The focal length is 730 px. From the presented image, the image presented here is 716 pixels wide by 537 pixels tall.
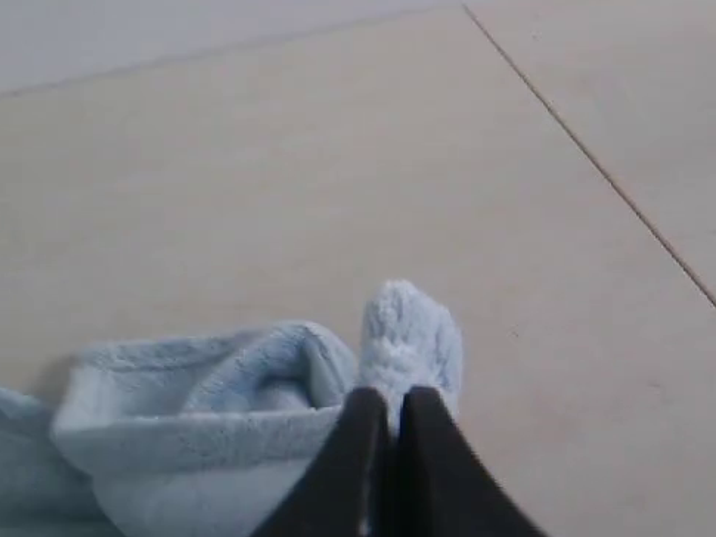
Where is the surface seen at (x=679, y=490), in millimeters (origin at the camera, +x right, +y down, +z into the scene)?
(158, 109, 355)

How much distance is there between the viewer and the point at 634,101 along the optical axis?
0.55 metres

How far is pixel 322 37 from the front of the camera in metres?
0.61

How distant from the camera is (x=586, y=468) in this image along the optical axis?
364 millimetres

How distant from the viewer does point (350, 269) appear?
0.45 m

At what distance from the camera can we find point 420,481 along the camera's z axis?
0.09 meters

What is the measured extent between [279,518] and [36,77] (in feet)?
1.83

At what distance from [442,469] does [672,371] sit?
351 millimetres

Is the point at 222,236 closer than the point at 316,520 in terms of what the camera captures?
No

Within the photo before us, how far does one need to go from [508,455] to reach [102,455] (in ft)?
0.63

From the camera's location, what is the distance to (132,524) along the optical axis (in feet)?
1.00

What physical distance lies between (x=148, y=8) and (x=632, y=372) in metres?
0.42

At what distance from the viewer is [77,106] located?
553mm

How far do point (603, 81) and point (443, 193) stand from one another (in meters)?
0.19

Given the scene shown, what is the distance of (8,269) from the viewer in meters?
0.45

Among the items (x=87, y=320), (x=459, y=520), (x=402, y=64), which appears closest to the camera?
(x=459, y=520)

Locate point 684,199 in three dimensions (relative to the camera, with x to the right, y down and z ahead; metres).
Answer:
(0.221, -0.046, 0.483)

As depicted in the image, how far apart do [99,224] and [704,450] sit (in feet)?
1.24

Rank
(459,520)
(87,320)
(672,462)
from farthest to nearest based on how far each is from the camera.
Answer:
(87,320)
(672,462)
(459,520)

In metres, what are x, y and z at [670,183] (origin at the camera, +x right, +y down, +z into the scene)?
(0.216, -0.059, 0.492)

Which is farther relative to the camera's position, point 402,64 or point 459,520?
point 402,64

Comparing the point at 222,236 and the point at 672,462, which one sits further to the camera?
the point at 222,236

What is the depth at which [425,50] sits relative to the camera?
0.60 metres
